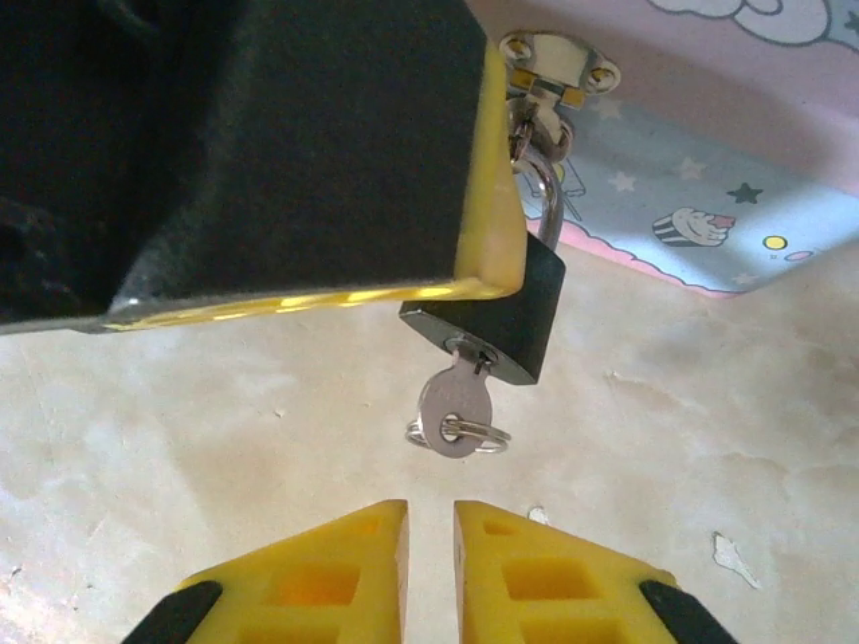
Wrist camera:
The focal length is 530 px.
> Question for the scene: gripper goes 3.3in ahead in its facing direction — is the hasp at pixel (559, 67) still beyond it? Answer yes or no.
no
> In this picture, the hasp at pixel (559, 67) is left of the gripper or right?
right
